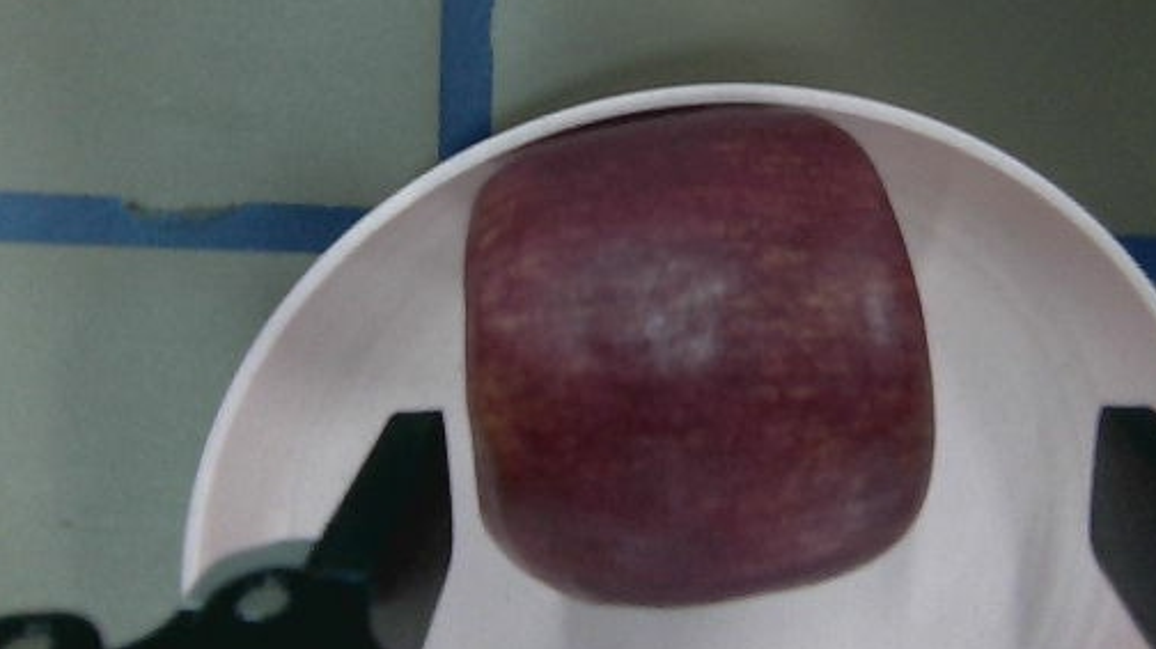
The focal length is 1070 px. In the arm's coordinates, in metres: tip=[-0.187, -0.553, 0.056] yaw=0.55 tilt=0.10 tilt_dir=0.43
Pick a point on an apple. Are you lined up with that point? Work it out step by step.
Apple: at (700, 377)
Spot straight below the gripper: (767, 439)
Error right in the image ≈ -0.011 m
Error up in the image ≈ 0.020 m
Image right, in the arm's axes = (cos(yaw), sin(yaw)) = (cos(0.55), sin(0.55)) = (0.853, 0.523)
Image up, in the arm's axes = (-sin(yaw), cos(yaw)) = (-0.523, 0.853)
Move = error right * image right + error up * image up = -0.011 * (0.853, 0.523) + 0.020 * (-0.523, 0.853) = (-0.020, 0.011) m
New position = tip + move = (-0.187, -0.553) + (-0.020, 0.011) = (-0.207, -0.542) m
Length of the move = sqrt((-0.020)^2 + 0.011^2) = 0.023 m
Lined up (within 0.02 m)? 0.023 >= 0.02, so no
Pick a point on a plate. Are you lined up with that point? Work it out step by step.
Plate: at (985, 624)
Spot straight below the gripper: (767, 439)
Error right in the image ≈ 0.056 m
Error up in the image ≈ -0.074 m
Image right, in the arm's axes = (cos(yaw), sin(yaw)) = (cos(0.55), sin(0.55)) = (0.853, 0.523)
Image up, in the arm's axes = (-sin(yaw), cos(yaw)) = (-0.523, 0.853)
Move = error right * image right + error up * image up = 0.056 * (0.853, 0.523) + (-0.074) * (-0.523, 0.853) = (0.086, -0.034) m
New position = tip + move = (-0.187, -0.553) + (0.086, -0.034) = (-0.101, -0.587) m
Length of the move = sqrt(0.086^2 + (-0.034)^2) = 0.092 m
Lined up (within 0.02 m)? 0.092 >= 0.02, so no
